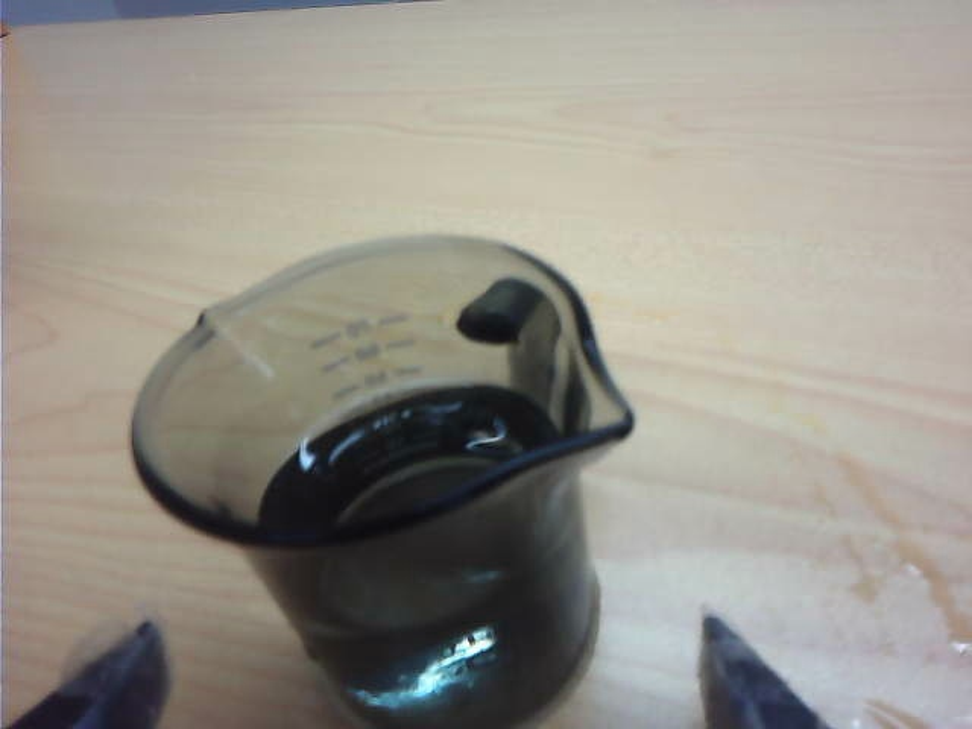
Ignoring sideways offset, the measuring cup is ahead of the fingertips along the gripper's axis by 0.056 meters.
